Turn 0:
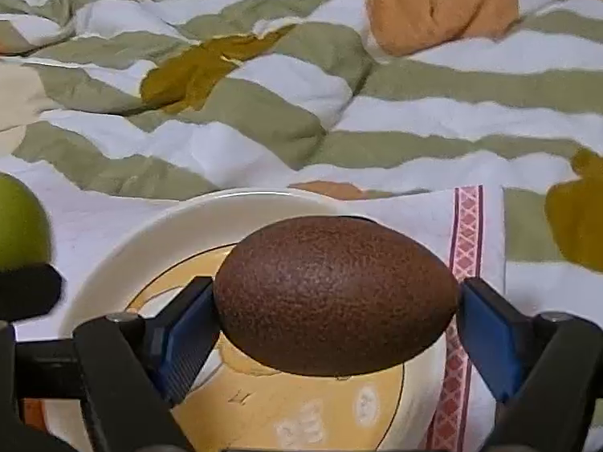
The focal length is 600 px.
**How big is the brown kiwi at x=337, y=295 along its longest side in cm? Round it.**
6 cm

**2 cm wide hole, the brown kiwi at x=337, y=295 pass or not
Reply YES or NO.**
NO

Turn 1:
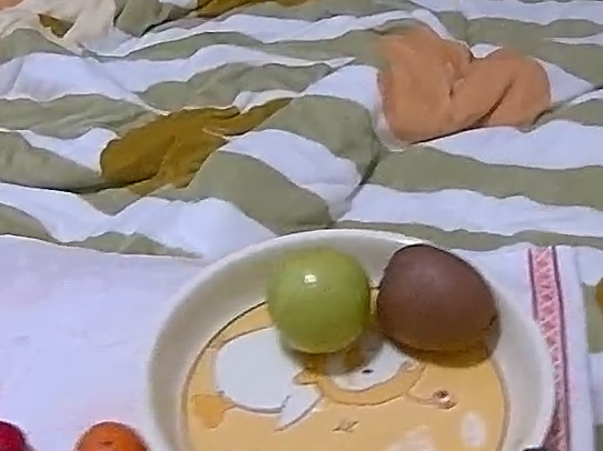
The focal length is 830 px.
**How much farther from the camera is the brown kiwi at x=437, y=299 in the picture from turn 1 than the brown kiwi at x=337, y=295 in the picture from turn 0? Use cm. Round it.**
29 cm

